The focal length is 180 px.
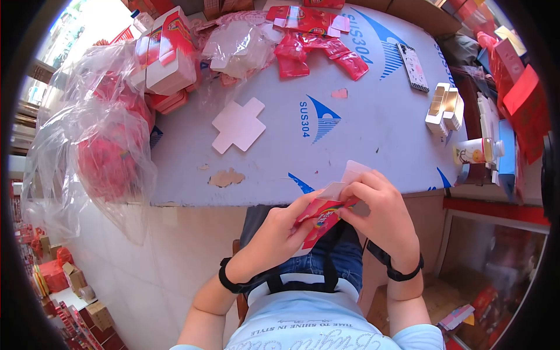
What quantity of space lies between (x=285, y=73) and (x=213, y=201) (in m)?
0.299

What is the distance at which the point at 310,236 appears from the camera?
11.65 inches

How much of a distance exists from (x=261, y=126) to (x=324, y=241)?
0.280 metres

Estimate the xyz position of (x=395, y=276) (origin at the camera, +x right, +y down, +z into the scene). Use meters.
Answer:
(0.177, 0.155, 0.207)

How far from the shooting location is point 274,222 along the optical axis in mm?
212

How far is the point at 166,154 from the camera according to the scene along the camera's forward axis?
334 millimetres

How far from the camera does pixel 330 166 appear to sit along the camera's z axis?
13.20 inches

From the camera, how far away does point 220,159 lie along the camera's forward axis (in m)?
0.332

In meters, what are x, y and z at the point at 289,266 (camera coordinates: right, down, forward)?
(0.016, 0.204, 0.374)

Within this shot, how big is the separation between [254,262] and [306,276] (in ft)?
0.565

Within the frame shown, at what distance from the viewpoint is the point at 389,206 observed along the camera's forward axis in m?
0.173

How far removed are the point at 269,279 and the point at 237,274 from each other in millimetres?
141

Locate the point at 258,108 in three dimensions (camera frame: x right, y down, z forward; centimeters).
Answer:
(-4.7, -13.5, 33.1)

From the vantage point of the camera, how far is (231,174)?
1.093 feet

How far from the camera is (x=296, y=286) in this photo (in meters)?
0.323

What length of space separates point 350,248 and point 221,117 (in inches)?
17.44

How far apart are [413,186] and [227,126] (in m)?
0.429

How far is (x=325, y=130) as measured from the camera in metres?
0.336
